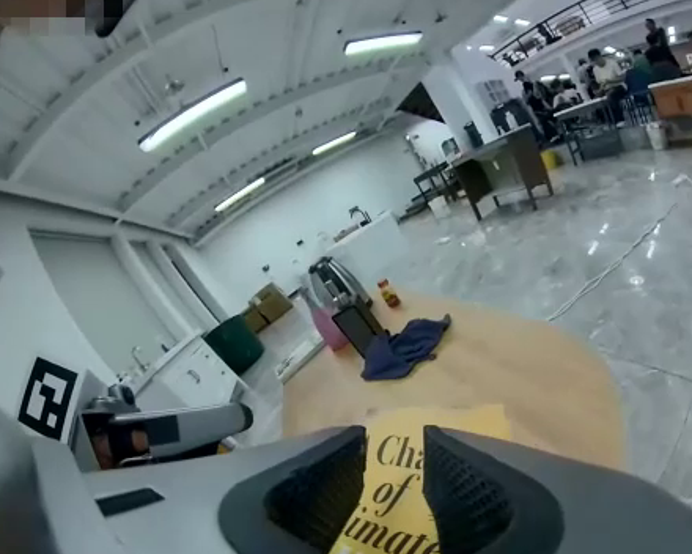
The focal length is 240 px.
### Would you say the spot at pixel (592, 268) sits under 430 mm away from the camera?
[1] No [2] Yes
1

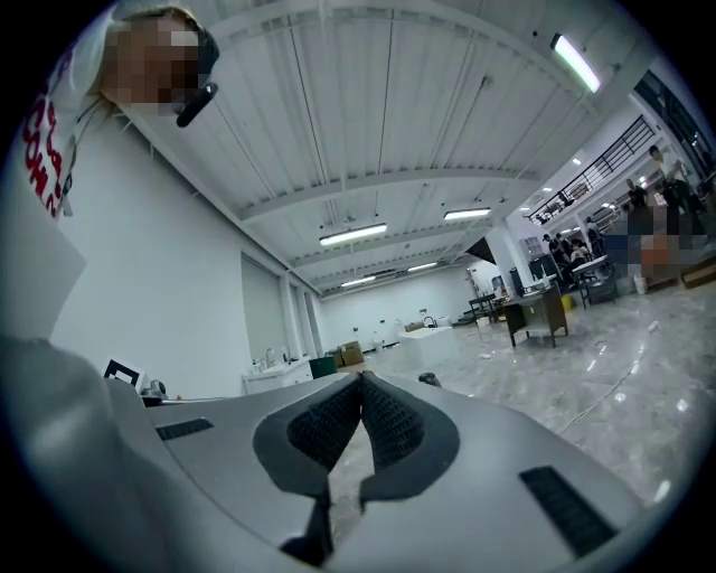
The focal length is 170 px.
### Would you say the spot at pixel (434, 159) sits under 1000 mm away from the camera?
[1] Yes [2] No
2

